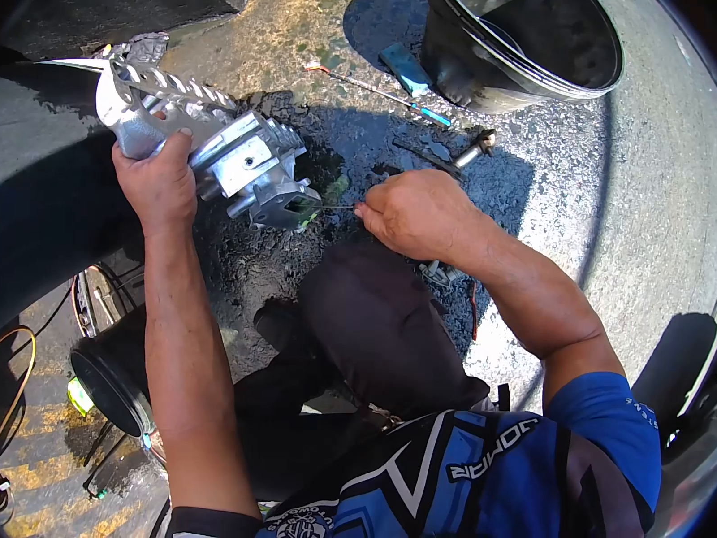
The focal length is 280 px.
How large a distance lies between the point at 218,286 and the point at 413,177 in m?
0.63

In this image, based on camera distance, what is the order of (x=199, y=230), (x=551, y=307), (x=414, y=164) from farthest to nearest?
1. (x=199, y=230)
2. (x=414, y=164)
3. (x=551, y=307)

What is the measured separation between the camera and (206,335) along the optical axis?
0.23 meters

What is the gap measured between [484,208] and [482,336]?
34.9cm

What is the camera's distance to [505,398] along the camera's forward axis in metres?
0.41

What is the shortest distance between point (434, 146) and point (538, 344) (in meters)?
0.46

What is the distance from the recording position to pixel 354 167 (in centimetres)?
57.2

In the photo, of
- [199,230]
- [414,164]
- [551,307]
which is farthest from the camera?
[199,230]

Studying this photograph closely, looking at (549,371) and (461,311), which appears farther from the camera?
(461,311)

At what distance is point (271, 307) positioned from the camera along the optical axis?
0.65 meters

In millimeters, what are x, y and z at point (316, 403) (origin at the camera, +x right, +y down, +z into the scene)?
(-146, 478, 894)

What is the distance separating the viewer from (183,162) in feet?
0.63

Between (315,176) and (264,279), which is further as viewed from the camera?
(264,279)

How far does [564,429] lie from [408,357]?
0.22 metres

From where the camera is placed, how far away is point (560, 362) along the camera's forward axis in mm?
220

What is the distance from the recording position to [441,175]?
262 millimetres

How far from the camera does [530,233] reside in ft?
1.93

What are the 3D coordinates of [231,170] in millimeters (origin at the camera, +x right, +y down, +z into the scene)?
(-125, -99, 242)

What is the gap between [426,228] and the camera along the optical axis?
241mm

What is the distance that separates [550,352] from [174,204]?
0.41 m

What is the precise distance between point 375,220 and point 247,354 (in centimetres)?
68.7

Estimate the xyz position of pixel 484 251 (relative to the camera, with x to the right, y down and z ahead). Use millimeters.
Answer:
(116, -16, 234)

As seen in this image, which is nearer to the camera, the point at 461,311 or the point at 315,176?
the point at 315,176
